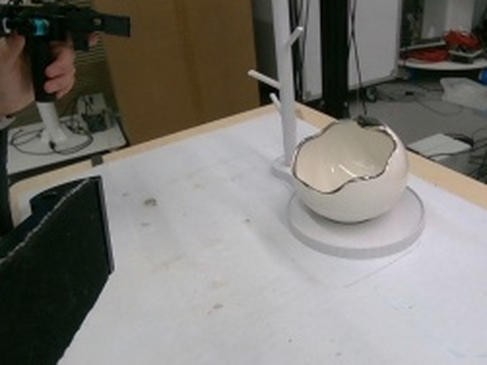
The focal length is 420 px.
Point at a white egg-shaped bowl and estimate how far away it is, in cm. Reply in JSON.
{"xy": [350, 165], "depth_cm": 53.0}
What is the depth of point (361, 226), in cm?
48.5
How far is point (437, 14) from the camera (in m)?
2.948
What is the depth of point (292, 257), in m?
0.471
